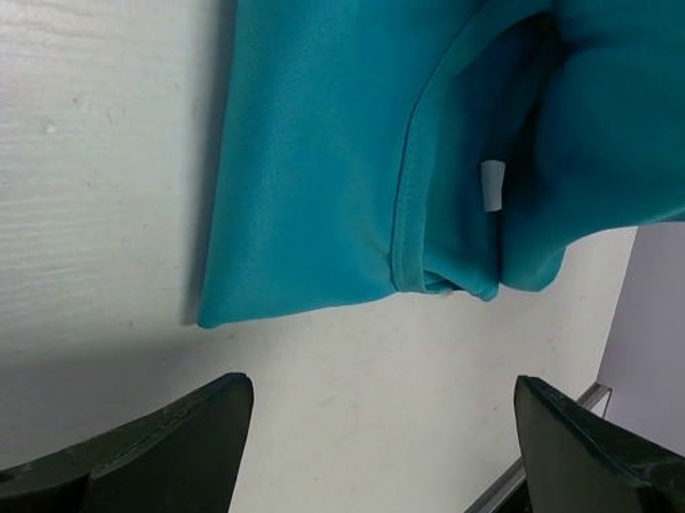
How far is the small white label laterally from where the fingertips are? [inches] Leave out the unit. Use signs: + is right. +2.0
What's the distance from the claw tips to the plain teal cloth t-shirt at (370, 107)? [inches] Leave out the unit. 4.1
The small white label: how far in front of the fingers, along the direction the hand points? [inches] Leave out the unit. 5.9
